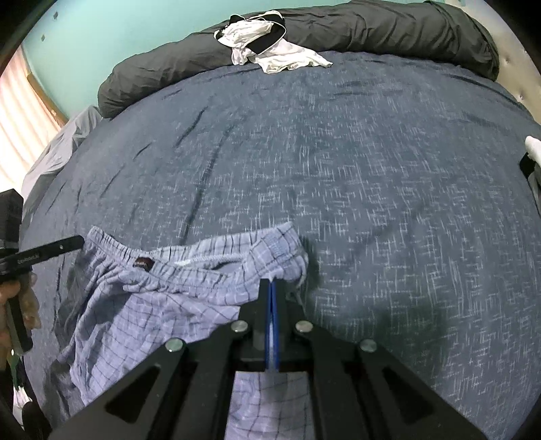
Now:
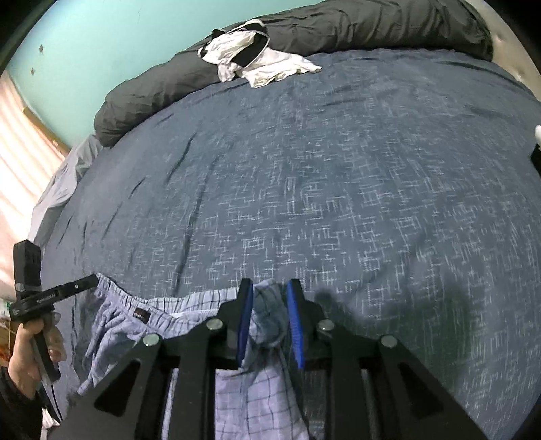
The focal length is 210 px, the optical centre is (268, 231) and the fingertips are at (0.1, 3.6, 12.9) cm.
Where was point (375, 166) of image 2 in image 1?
[380, 146]
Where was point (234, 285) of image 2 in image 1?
[248, 231]
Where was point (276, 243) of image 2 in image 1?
[291, 198]
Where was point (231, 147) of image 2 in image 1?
[245, 119]
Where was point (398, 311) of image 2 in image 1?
[404, 262]
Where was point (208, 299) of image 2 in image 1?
[220, 244]
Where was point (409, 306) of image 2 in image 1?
[413, 259]
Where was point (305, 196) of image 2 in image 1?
[319, 162]
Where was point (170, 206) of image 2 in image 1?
[180, 165]
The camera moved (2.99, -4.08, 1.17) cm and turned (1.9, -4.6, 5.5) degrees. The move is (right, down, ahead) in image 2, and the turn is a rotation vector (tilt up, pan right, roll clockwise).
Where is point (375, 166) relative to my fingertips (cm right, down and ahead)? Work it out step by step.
Same point in image 1: (380, 146)
Lens distortion: too large to triangulate
Depth ≈ 20.0 cm
Right of the camera ≈ 11.6 cm
Down from the camera ≈ -7.2 cm
From the fingertips = (right, down, depth) - fingertips = (11.6, -7.2, 20.0) - (0.1, 3.6, 12.9) = (11.5, -10.8, 7.1) cm
Between the fingers? no
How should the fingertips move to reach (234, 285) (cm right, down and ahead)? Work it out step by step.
Same point in image 1: (248, 231)
Lens distortion: small
Corrected for the turn = (248, 231) rotated by (-1.9, 4.6, -5.5) degrees = (265, 239)
Shift in y = 239 - 285 = -46 px
Pixels from centre = 239 - 231 = 8 px
Depth = (focal length * move down - pixels from centre * move ahead) / shift = (210 * (-4.08) - 8 * 1.17) / (-46) = (-856.8 - 9.36) / (-46) = -866.16 / (-46) = 18.8 cm
Right of the camera ≈ -3.2 cm
Down from the camera ≈ 4.9 cm
From the fingertips = (right, down, depth) - fingertips = (-3.2, 4.9, 18.8) - (0.1, 3.6, 12.9) = (-3.3, 1.3, 5.9) cm
Between the fingers? no
